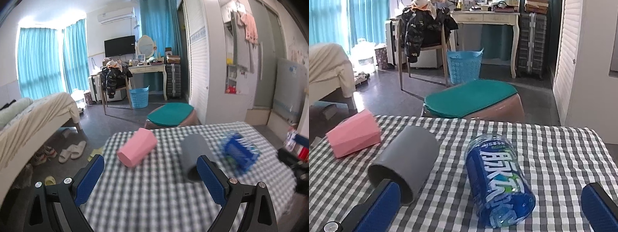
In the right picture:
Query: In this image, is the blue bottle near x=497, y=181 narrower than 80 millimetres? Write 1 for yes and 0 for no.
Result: 1
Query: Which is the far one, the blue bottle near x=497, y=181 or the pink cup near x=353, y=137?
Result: the pink cup
